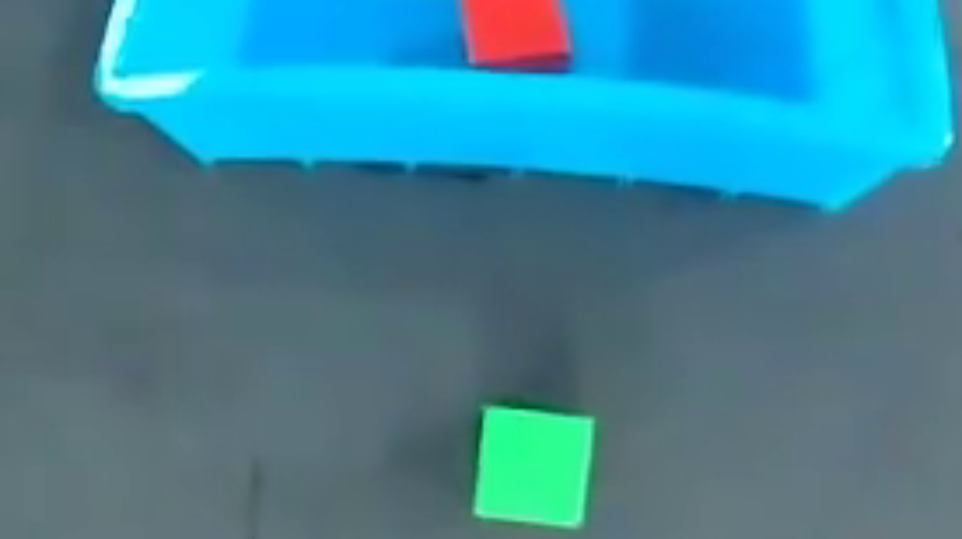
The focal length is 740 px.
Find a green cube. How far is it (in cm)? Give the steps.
Position in the image: (536, 463)
Endpoints: (526, 527), (538, 408)
Size in the image = sqrt((538 - 526)^2 + (527 - 408)^2) = 120 px
Real size: about 3.2 cm
Depth = focal length * real size / size in the image = 740 * 3.2 / 120 = 19.7 cm
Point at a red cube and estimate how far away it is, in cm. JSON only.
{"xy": [515, 22], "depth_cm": 20.1}
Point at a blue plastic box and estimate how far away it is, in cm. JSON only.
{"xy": [481, 134], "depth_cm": 19.7}
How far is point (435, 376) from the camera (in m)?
0.23
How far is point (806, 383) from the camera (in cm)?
22.5
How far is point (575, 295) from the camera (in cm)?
22.9
